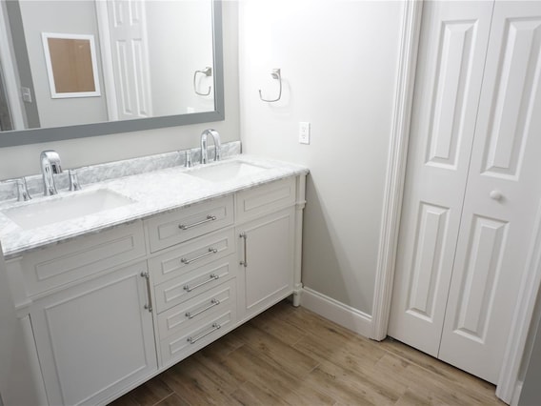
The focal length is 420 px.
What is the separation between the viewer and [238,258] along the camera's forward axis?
2160 mm

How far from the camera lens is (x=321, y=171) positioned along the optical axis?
2.34 m

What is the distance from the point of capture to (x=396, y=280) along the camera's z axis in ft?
7.24

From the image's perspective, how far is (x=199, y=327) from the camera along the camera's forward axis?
2.04 meters

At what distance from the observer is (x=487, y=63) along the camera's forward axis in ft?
5.54

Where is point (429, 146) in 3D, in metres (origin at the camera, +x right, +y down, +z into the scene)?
(0.75, -0.27, 1.94)

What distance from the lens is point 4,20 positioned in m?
1.68

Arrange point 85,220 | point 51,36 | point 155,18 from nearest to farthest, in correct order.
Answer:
1. point 85,220
2. point 51,36
3. point 155,18

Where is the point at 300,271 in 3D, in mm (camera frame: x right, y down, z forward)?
(189, 426, 2595)

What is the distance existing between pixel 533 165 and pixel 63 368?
78.2 inches

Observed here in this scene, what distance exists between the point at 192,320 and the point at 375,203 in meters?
1.08

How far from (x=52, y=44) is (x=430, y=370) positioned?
235 cm

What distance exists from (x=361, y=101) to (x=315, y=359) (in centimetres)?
135

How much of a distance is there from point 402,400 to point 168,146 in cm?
176

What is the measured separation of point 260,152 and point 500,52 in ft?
4.68

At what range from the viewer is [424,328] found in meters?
2.16

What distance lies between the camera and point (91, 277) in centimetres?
156

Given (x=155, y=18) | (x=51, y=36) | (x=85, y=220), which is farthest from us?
(x=155, y=18)

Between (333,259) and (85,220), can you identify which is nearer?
(85,220)

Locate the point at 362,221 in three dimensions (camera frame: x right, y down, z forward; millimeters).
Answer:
(495, 100, 2223)

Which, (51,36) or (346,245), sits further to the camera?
(346,245)

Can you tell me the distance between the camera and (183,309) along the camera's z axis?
6.33ft

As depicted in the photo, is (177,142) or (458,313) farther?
(177,142)
